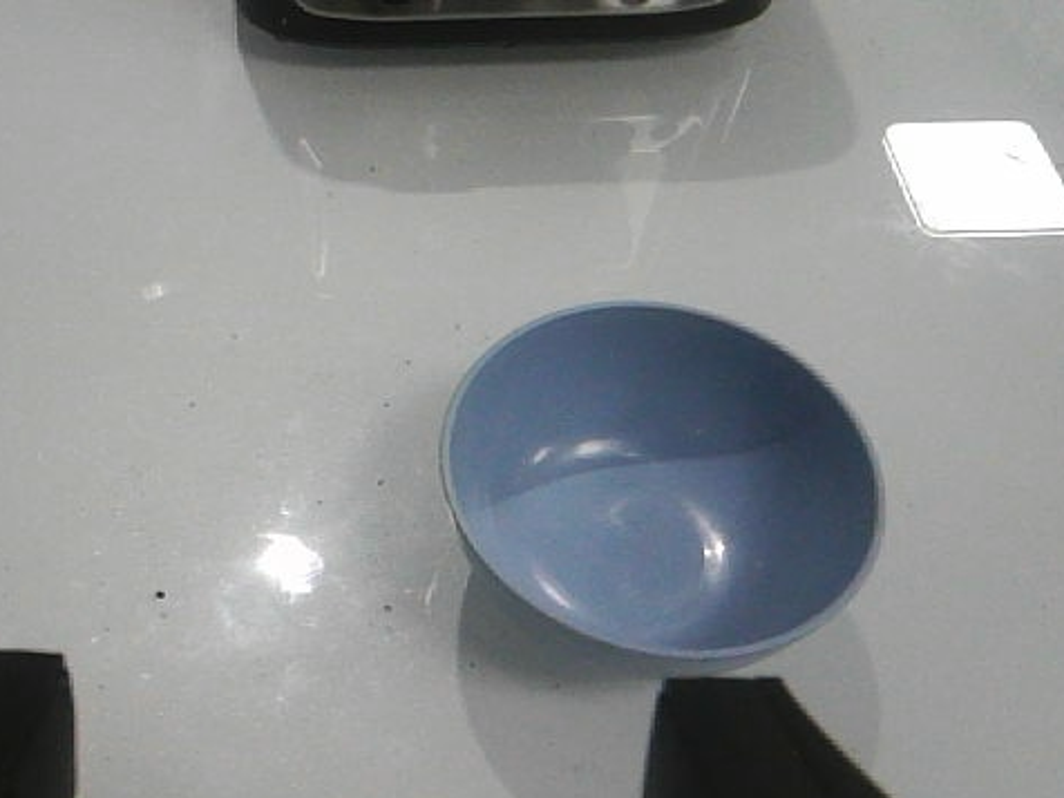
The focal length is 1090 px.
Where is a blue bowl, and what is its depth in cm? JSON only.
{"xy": [658, 479], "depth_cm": 39.6}
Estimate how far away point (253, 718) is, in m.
0.349
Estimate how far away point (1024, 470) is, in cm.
40.7
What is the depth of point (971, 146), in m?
0.512
